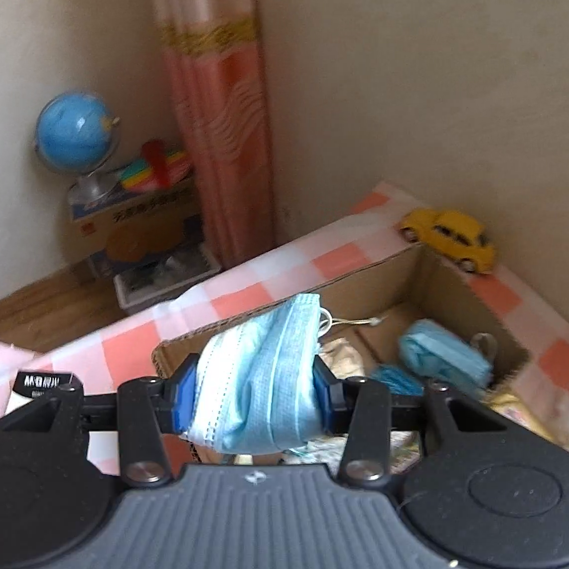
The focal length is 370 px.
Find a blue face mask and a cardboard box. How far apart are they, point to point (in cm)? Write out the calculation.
Blue face mask: at (254, 383), depth ≈ 12.3 cm
Cardboard box: at (127, 230), depth ≈ 90.3 cm
Offset across the image ≈ 35.6 cm
Depth offset = 90.3 - 12.3 = 78.0 cm
Total distance = √(offset across the image² + depth offset²) = √(35.6² + 78.0²) = 85.7 cm
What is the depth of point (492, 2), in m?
0.225
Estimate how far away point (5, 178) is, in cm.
86.6
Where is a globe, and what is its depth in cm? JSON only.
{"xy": [74, 140], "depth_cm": 74.2}
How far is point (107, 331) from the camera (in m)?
0.335
